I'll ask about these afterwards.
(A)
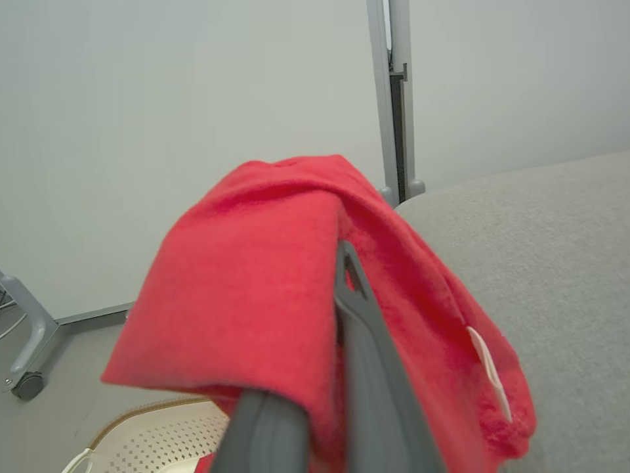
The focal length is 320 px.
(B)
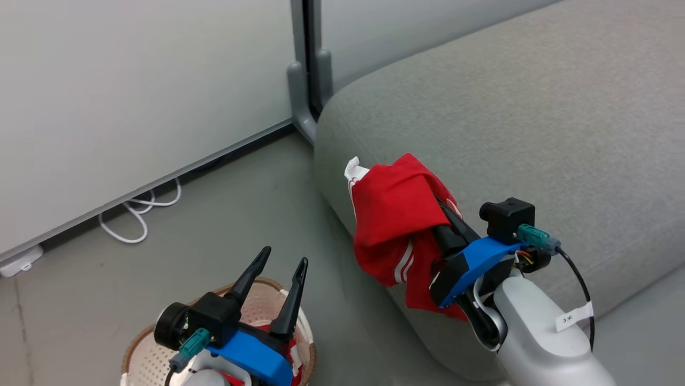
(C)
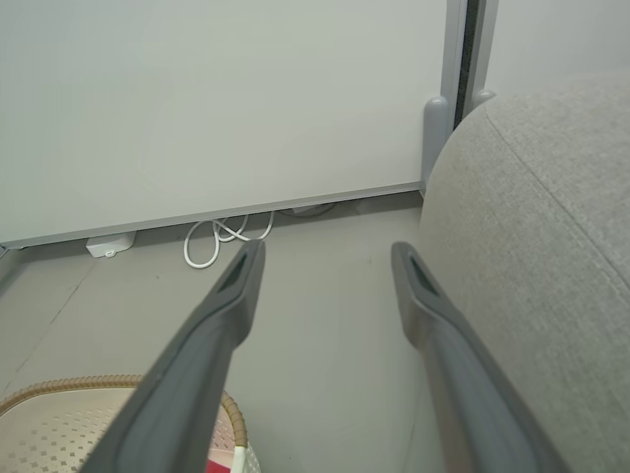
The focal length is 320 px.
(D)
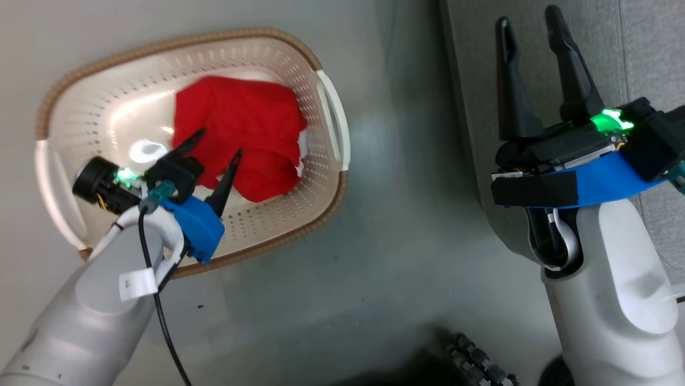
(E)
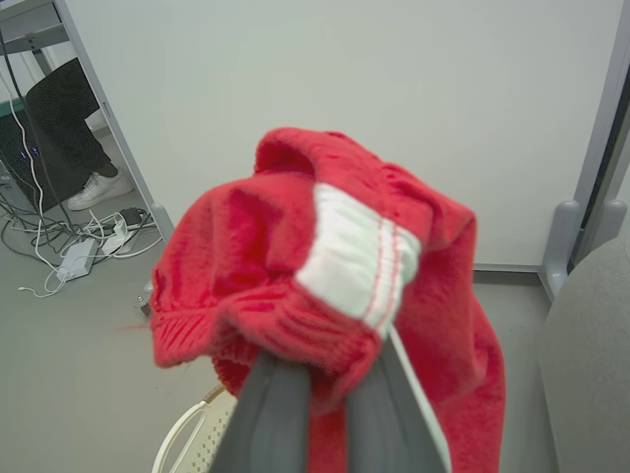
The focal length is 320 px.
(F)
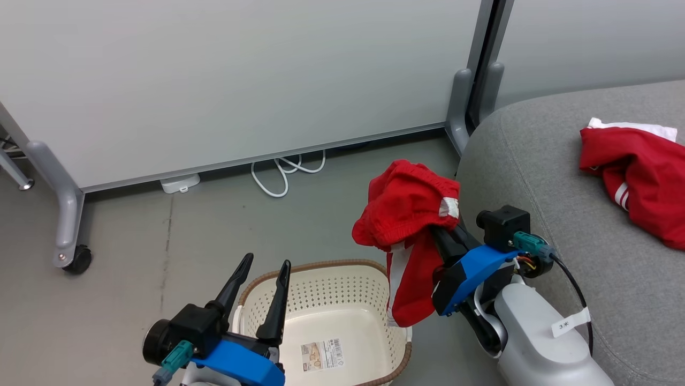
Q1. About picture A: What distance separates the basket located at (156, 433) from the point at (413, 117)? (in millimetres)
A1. 765 mm

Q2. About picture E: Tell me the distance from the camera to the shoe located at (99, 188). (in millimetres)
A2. 1576 mm

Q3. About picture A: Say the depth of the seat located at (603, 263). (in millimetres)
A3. 272 mm

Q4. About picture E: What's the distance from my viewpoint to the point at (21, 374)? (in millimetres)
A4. 781 mm

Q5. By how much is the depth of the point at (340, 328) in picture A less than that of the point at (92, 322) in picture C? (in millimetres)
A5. 526 mm

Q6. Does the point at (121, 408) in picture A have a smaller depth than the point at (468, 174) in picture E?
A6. no

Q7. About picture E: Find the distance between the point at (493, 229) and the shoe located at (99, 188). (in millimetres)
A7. 1705 mm

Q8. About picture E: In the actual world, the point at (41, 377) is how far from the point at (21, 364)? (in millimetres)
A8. 100 mm

